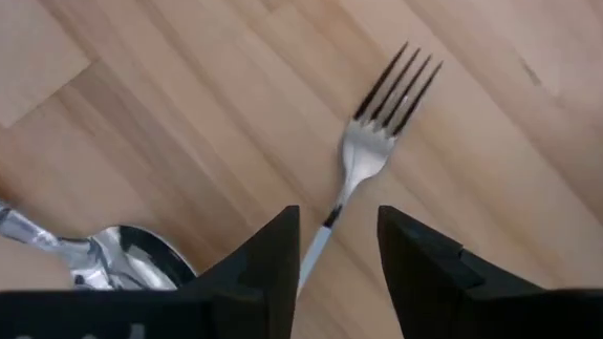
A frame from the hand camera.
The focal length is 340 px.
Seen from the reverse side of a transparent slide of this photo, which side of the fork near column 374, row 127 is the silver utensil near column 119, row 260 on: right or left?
right
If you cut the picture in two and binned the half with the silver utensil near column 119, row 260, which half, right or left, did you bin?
left
